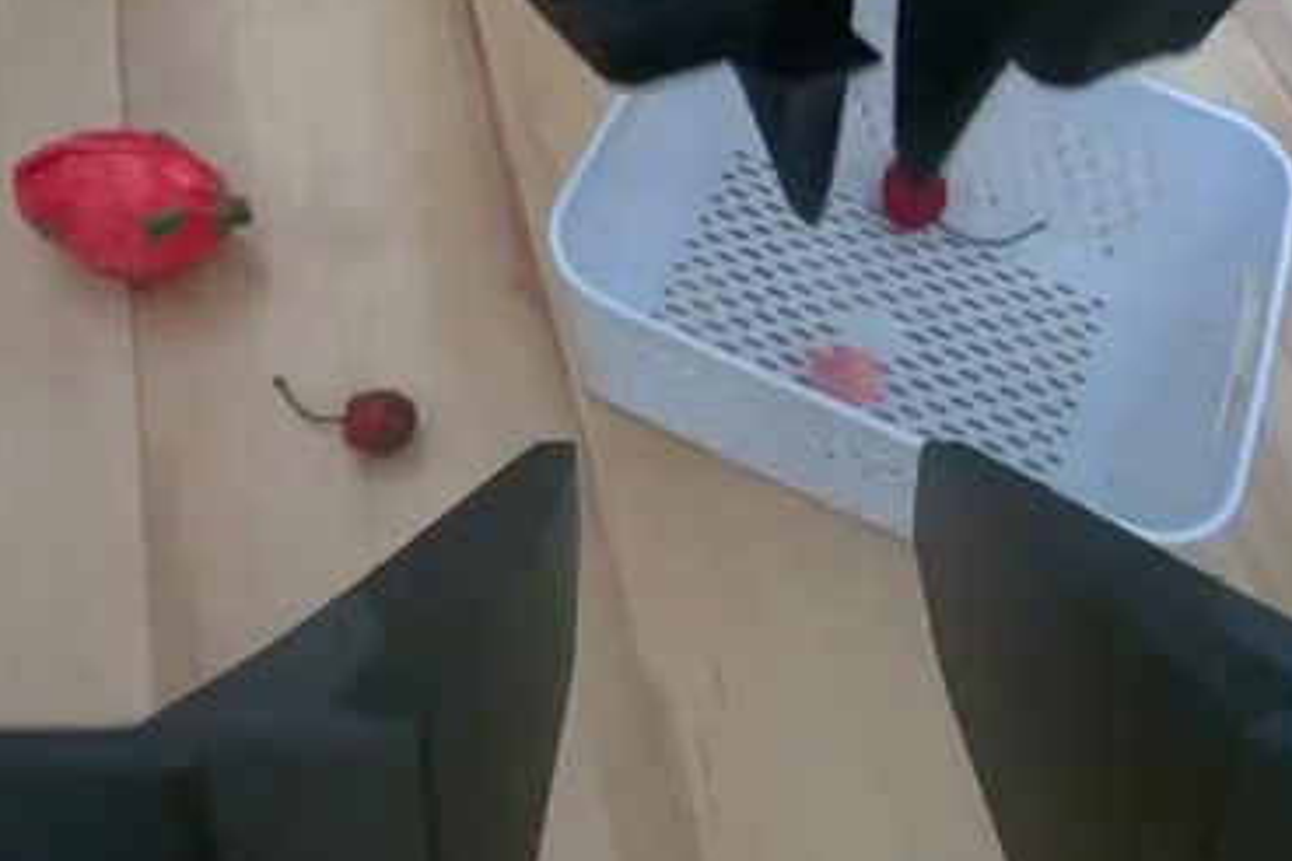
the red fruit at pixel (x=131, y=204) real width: 0.054 meters.
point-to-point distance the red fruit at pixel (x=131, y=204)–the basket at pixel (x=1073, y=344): 0.317 meters.
